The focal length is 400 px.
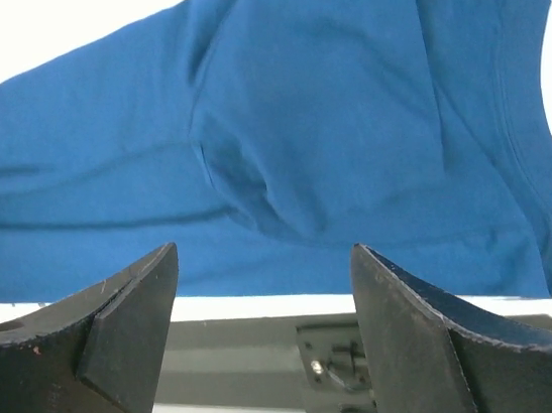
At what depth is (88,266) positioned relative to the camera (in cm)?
38.2

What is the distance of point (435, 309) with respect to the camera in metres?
0.084

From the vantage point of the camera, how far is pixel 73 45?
297mm

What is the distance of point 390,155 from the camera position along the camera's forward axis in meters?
0.275

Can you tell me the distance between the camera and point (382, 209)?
0.951 ft

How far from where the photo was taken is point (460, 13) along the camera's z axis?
23.0cm

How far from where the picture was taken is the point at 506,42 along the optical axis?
231 millimetres

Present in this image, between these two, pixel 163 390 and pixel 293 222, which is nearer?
pixel 293 222

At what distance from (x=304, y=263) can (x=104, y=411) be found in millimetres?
252

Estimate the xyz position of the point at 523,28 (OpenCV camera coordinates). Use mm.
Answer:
(141, -101, 226)

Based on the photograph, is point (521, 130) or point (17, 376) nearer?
point (17, 376)

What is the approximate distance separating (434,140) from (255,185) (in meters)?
0.130

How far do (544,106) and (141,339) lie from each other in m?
0.260

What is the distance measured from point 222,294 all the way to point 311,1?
9.73 inches

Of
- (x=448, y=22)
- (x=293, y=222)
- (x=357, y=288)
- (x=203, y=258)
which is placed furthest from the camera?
(x=203, y=258)

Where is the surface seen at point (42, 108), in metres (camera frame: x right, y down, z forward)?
(-0.194, -0.082, 0.322)

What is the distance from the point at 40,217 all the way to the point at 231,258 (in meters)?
0.193

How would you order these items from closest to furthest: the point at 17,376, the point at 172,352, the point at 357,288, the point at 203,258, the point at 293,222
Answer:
the point at 17,376 → the point at 357,288 → the point at 293,222 → the point at 203,258 → the point at 172,352

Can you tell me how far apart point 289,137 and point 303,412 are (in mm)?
277

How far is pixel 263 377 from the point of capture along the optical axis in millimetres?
385

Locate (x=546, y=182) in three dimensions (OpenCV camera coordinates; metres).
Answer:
(0.173, -0.015, 0.255)

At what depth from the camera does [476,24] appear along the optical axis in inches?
9.07

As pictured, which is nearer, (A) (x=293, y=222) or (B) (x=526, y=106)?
(B) (x=526, y=106)
